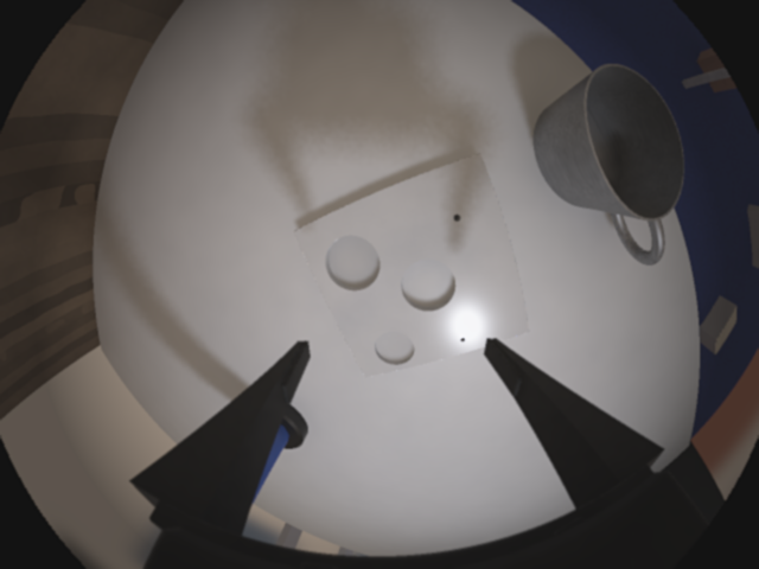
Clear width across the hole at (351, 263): 0.04 meters
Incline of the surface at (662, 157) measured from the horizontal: 89°
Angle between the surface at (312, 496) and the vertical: 90°
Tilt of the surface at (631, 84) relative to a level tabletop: 89°
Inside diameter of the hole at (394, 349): 0.03 meters
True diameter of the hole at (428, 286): 0.04 meters
